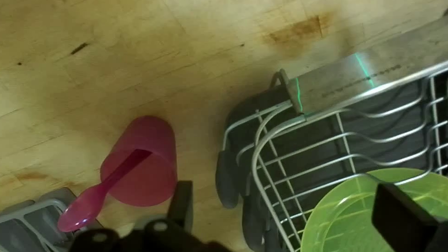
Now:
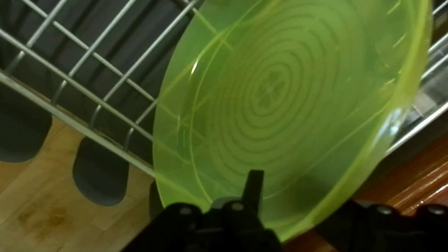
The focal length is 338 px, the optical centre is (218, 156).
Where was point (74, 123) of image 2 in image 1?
[284, 235]
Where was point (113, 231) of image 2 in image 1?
out of view
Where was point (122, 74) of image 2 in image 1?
[295, 194]
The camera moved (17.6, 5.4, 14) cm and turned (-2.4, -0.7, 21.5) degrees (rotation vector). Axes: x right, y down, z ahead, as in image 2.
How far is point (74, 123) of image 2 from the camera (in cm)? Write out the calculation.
Same point in image 1: (284, 235)
Lens distortion: small
Without the rotation = (284, 235) rotated by (2.4, 0.7, -21.5) degrees = (309, 191)
Parallax in x = 309 - 74 = 235 px
Pixels from centre = 309 - 218 = 91 px
Depth = (focal length * move right - pixels from centre * move ahead) / parallax = (338 * 17.6 - 91 * 14) / 235 = (5948.8 - 1274) / 235 = 4674.8 / 235 = 19.9 cm
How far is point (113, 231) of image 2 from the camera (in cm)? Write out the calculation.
Same point in image 1: out of view, so can't triangulate
Depth by eye: about 42.2 cm
